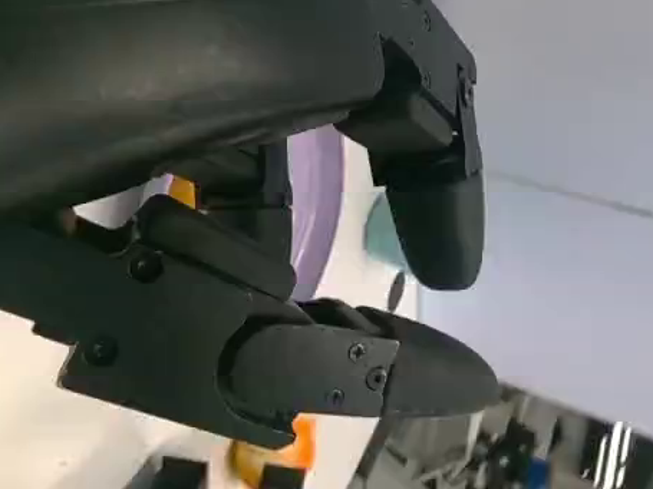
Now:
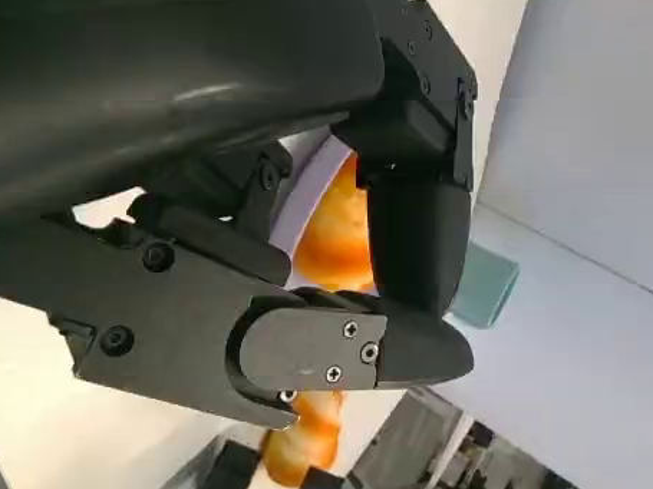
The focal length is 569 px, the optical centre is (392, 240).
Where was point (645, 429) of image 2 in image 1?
[647, 344]
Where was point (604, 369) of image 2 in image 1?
[591, 291]
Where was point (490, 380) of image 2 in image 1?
[483, 329]
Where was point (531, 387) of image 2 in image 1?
[525, 327]
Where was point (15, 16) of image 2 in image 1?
on the gripper
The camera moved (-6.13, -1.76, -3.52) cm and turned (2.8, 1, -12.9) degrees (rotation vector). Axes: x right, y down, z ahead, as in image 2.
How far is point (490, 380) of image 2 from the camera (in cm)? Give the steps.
Same point in image 1: (483, 329)
Lens distortion: small
Corrected for the turn = (483, 329) rotated by (-2.8, -1, 12.9) degrees = (448, 374)
Disparity in x = 448 − 490 = -42 px
Pixels from centre = 448 − 392 = 56 px
Depth = (focal length × move right − pixels from centre × move ahead) / disparity = (569 × (-6.13) − 56 × (-3.52)) / (-42) = (-3487.97 − (-197.12)) / (-42) = -3290.85 / (-42) = 78.4 cm
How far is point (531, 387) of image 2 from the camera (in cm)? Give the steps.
Same point in image 1: (525, 327)
Lens distortion: small
Corrected for the turn = (525, 327) rotated by (-2.8, -1, 12.9) degrees = (490, 382)
Disparity in x = 490 − 531 = -41 px
Pixels from centre = 490 − 392 = 98 px
Depth = (focal length × move right − pixels from centre × move ahead) / disparity = (569 × (-6.13) − 98 × (-3.52)) / (-41) = (-3487.97 − (-344.96)) / (-41) = -3143.01 / (-41) = 76.7 cm
